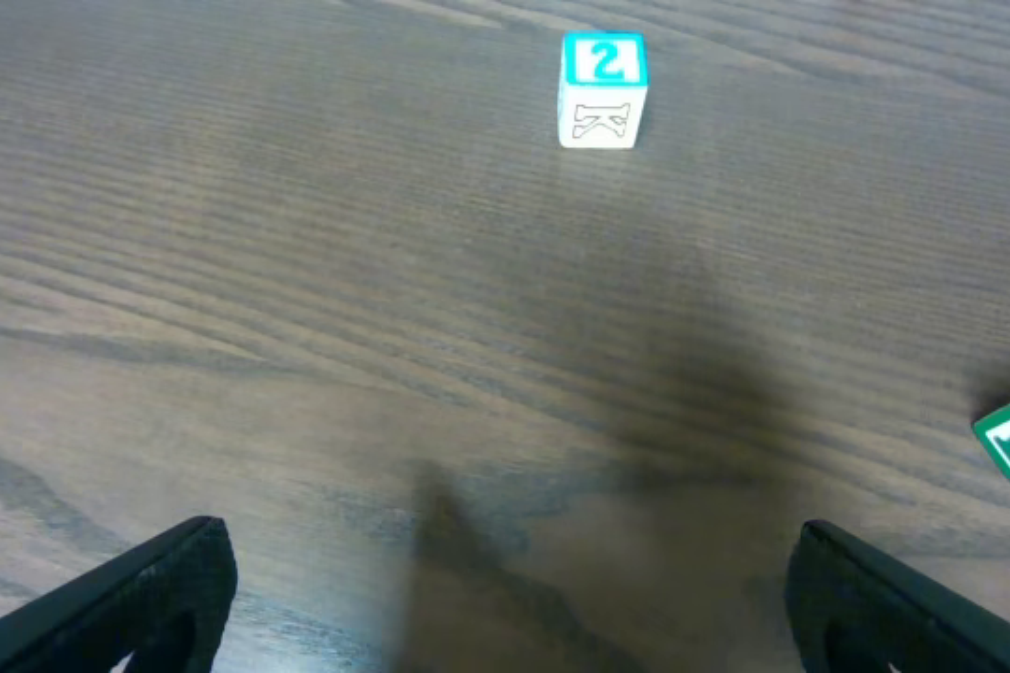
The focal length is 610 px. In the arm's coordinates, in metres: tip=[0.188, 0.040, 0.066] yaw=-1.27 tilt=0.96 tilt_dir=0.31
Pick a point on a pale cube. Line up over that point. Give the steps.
Pale cube: pixel (603, 58)
Where the gripper would land: (503, 600)
Offset right in the image ≈ 0.034 m
Offset up in the image ≈ 0.177 m
Image right, in the arm's axes = (cos(yaw), sin(yaw)) = (cos(-1.27), sin(-1.27)) = (0.296, -0.955)
Image up, in the arm's axes = (-sin(yaw), cos(yaw)) = (0.955, 0.296)
Move = offset right · image right + offset up · image up = 0.034 · (0.296, -0.955) + 0.177 · (0.955, 0.296) = (0.179, 0.020) m
Target = tip + move = (0.188, 0.040) + (0.179, 0.020) = (0.367, 0.060) m
Length of the move = √(0.179² + 0.020²) = 0.180 m
Already lined up (within 0.02 m)? 0.180 ≥ 0.02, so no
